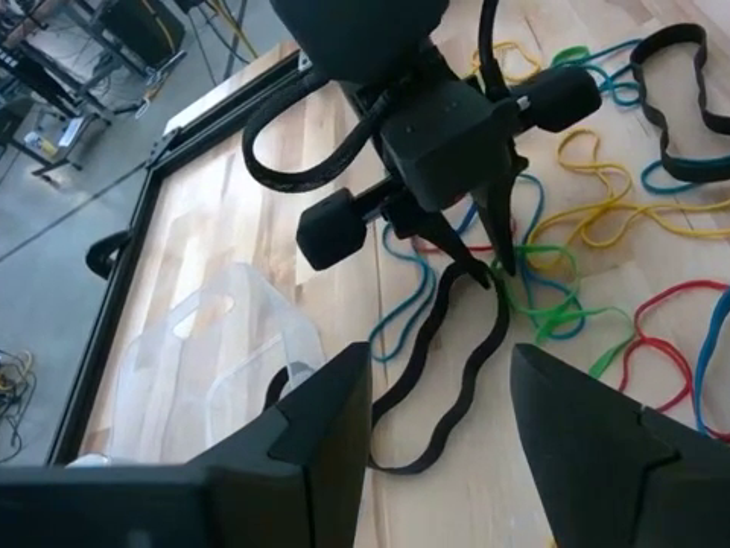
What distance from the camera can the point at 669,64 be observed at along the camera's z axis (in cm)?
33.8

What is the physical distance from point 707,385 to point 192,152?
0.689 m

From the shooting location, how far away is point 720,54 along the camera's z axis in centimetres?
31.8

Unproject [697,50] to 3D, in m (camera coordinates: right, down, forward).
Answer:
(0.235, -0.158, 0.331)

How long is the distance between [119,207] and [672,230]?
3.362 meters

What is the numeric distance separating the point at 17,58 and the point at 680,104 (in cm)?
476.9

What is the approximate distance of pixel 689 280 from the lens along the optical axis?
0.839 feet

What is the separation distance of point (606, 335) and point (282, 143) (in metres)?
0.454

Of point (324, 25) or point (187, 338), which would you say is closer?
point (324, 25)

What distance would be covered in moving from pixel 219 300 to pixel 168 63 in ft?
13.364

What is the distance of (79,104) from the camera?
13.604 feet

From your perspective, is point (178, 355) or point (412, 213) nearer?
point (412, 213)

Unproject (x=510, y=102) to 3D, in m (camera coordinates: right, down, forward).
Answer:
(0.064, -0.075, 0.211)

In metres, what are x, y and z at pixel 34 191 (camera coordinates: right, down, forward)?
(-2.790, -0.700, 4.337)

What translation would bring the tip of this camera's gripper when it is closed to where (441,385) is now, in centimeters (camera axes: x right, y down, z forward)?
(3.2, 5.1, 20.3)

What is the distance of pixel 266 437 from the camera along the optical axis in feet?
0.214

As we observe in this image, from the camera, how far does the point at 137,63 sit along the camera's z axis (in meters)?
4.038

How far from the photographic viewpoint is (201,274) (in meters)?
0.554

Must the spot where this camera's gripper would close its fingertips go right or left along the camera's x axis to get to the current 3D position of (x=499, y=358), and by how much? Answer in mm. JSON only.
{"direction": "right", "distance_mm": 65}

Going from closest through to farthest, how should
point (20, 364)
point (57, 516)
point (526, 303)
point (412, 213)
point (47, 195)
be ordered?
point (57, 516) < point (412, 213) < point (526, 303) < point (20, 364) < point (47, 195)

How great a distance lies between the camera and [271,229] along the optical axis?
0.520 m

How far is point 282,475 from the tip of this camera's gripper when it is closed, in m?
0.060

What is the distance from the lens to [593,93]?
0.255 m

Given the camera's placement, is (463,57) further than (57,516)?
Yes

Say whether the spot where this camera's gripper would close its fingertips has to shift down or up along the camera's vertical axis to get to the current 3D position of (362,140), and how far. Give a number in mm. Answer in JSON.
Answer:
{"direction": "up", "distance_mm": 88}

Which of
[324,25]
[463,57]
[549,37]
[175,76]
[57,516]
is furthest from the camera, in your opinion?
[175,76]

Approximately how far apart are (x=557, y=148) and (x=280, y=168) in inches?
12.89
